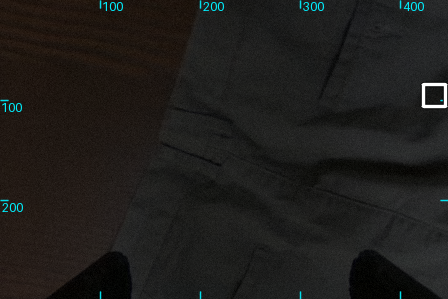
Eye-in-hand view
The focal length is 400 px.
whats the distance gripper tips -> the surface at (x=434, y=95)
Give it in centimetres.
Distance is 26.9cm.
